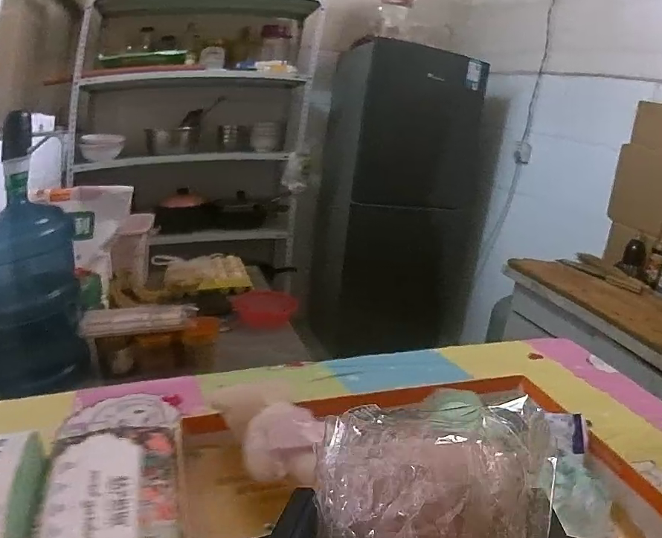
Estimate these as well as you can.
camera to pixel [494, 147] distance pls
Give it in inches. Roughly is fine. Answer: 83 in.
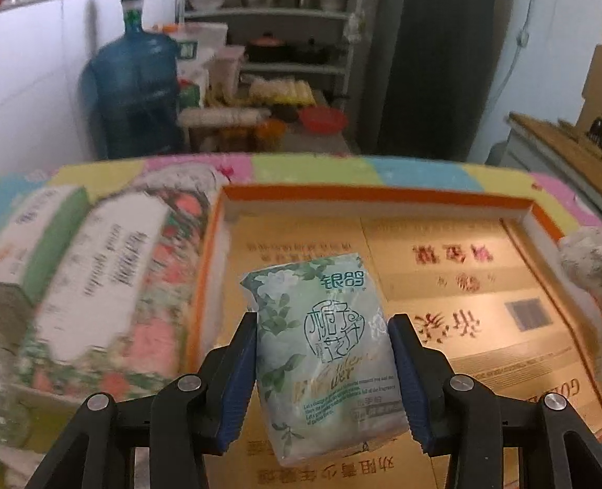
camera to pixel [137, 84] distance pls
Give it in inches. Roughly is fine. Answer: 28 in.
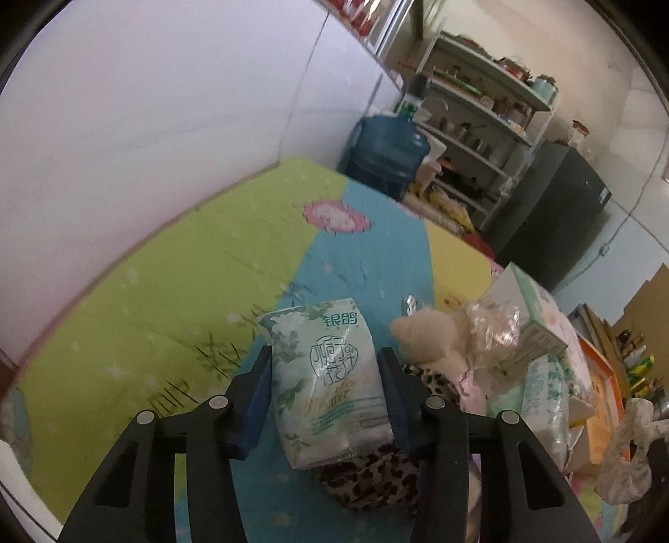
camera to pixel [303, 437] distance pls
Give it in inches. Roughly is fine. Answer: 3 in.
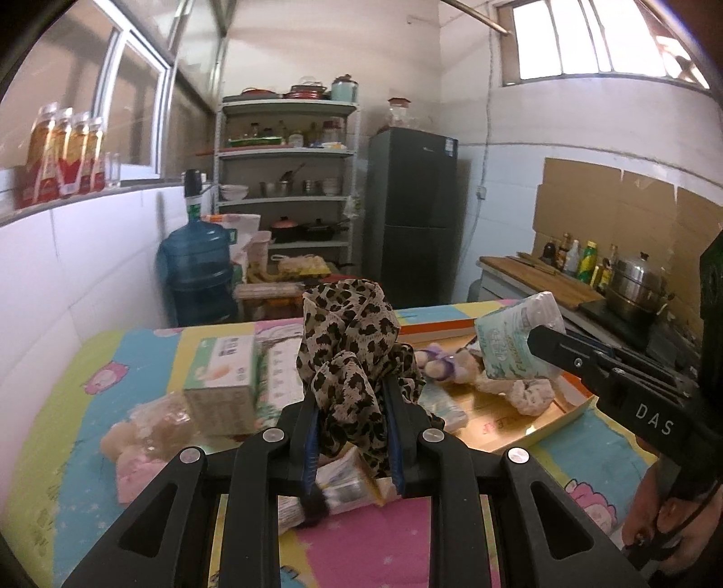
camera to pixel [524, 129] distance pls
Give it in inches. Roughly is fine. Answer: 51 in.
